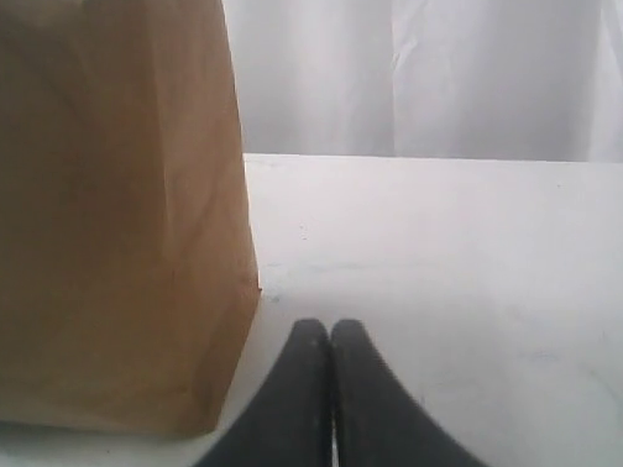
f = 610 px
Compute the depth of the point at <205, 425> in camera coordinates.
37.0 cm
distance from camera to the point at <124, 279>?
29.5 cm
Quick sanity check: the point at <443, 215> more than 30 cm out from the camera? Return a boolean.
True
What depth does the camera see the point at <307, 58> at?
79.6 cm
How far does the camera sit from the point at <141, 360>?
32.6 cm
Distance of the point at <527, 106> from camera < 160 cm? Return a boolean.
True
